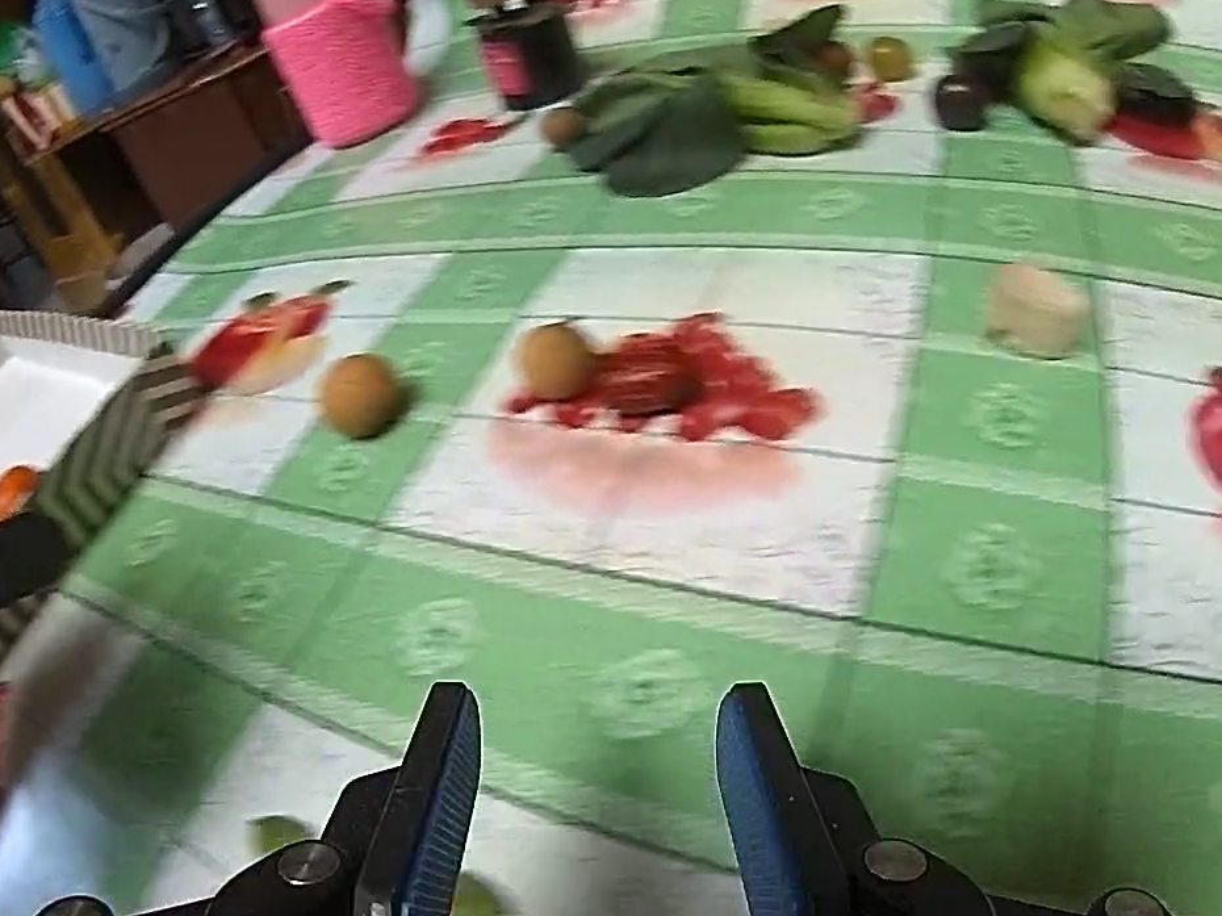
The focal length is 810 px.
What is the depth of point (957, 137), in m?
0.298
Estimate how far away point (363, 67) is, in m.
0.458
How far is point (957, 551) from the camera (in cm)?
17.2
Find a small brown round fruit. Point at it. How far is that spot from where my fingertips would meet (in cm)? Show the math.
Where the fingertips would meet: pixel (591, 728), depth ≈ 12.9 cm
Small brown round fruit: pixel (363, 397), depth ≈ 25.1 cm
Forward = object depth - fingertip depth = 25.1 - 12.9 = 12.2 cm
Right of the fingertips ≈ -7.2 cm
Down from the fingertips ≈ -7.1 cm
Distance = sqrt(forward^2 + right^2 + down^2) = sqrt(12.2^2 + (-7.2)^2 + (-7.1)^2) = 15.8 cm
